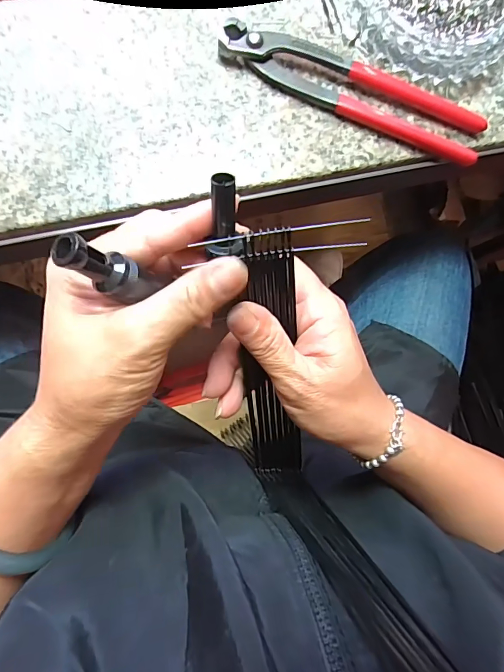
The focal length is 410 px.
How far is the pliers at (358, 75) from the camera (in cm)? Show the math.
Opposite edges: (217, 42), (475, 152)
Actual size across the view ≈ 20.1 cm
Size in pixels = sqrt((475 - 217)^2 + (152 - 42)^2) = 280 px
Distance = focal length * actual size / size in pixels = 410 * 20.1 / 280 = 29.4 cm
